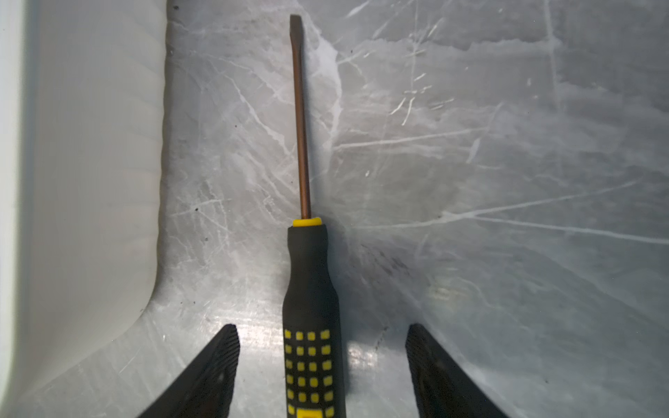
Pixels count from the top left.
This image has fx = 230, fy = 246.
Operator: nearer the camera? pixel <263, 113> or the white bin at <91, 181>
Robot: The white bin at <91, 181> is nearer the lens.
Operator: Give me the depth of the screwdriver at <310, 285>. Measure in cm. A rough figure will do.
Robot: About 10 cm.
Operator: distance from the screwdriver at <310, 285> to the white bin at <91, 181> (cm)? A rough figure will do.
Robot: Around 9 cm.
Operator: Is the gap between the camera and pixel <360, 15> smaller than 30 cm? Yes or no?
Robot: Yes
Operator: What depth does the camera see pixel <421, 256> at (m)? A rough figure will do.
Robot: Pixel <421, 256> sits about 0.11 m away.
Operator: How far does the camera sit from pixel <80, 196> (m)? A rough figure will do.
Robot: Maybe 0.08 m.
